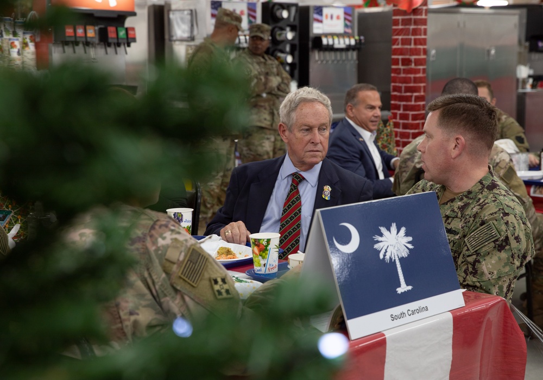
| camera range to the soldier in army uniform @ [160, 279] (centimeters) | 221.5 |
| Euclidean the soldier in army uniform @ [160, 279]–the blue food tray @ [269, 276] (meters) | 1.036 |
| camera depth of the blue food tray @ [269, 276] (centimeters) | 321.7 |
